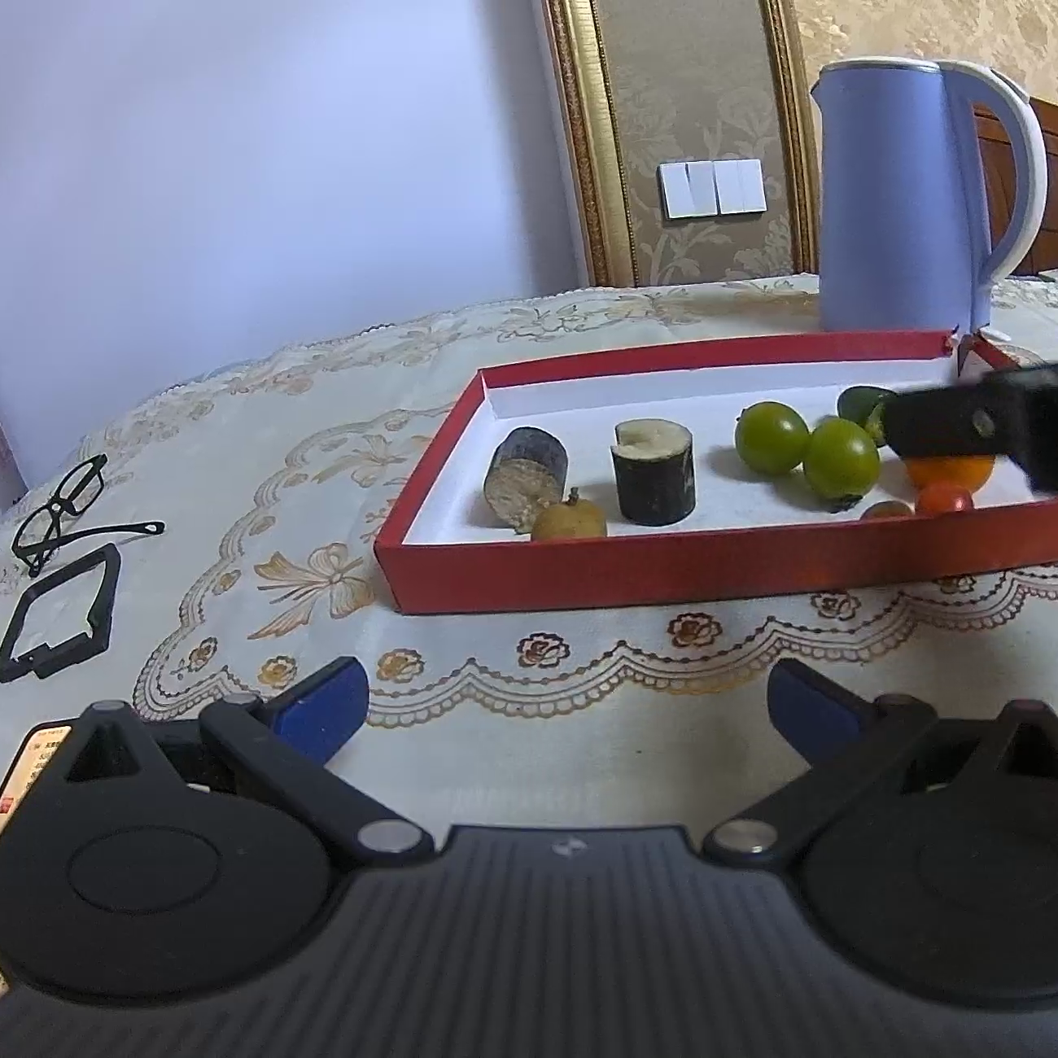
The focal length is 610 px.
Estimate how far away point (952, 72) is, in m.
0.279
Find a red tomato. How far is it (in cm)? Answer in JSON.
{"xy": [941, 494], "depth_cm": 20.8}
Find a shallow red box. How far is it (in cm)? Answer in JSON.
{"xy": [750, 538], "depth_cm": 19.2}
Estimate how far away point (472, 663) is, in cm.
20.7
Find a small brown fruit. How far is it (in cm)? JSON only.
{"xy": [574, 519], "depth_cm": 22.8}
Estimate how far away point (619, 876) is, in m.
0.053
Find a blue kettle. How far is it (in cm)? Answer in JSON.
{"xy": [909, 255], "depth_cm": 36.2}
